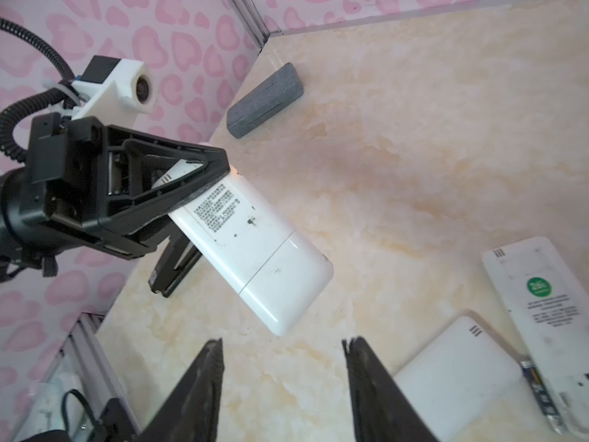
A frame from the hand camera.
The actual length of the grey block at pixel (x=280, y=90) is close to 0.159 m.
